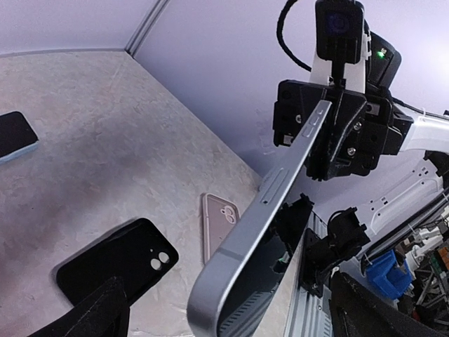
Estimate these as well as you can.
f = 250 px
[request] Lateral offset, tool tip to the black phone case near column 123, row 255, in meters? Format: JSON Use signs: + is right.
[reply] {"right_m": -0.120}
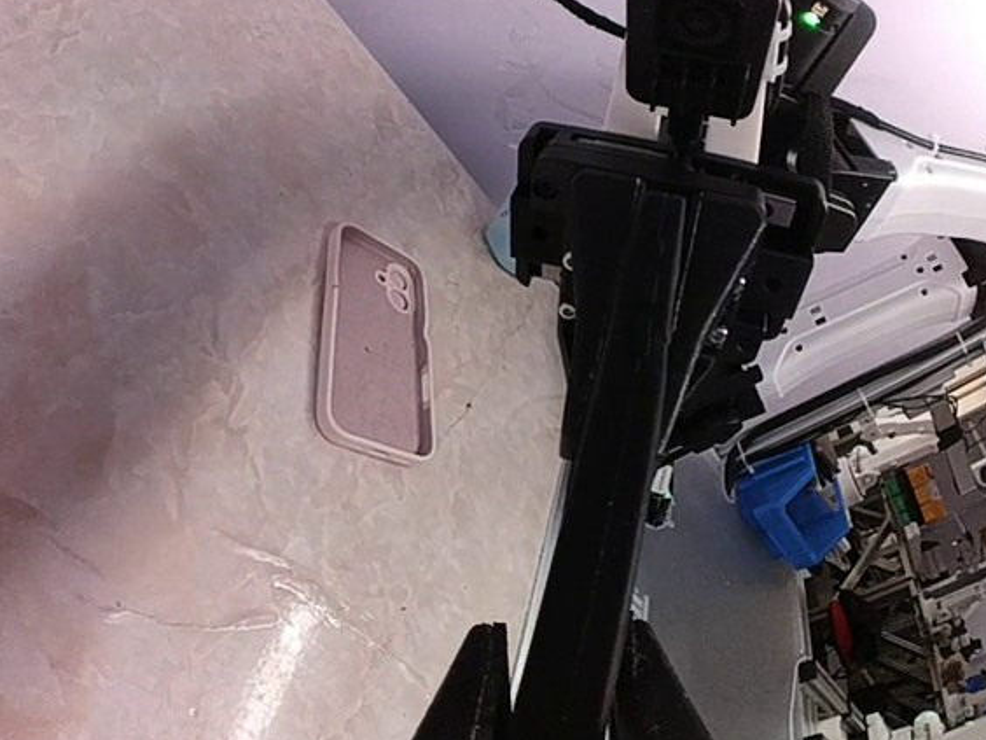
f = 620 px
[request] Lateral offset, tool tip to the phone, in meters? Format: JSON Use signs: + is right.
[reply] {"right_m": -0.100}
